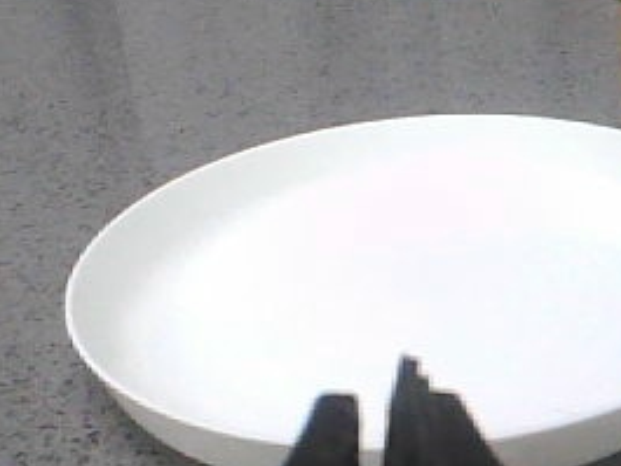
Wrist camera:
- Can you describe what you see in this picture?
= A round white plate with a raised rim sits empty on a speckled grey surface, with the dark tips of my gripper in front of it.
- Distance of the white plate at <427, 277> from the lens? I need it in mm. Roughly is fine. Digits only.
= 328
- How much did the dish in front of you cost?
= I can't tell its price from the photo.
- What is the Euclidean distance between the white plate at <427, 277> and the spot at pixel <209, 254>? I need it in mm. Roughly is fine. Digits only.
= 69
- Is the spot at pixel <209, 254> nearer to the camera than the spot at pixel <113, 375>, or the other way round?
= spot at pixel <113, 375>
